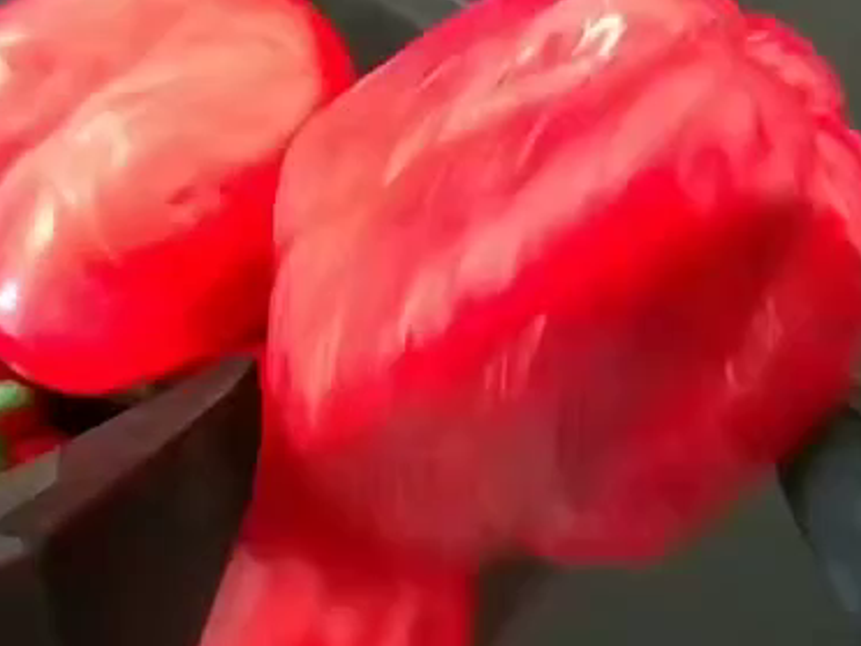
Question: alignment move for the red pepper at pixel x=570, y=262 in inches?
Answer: 0.1 in to the right, 1.2 in up

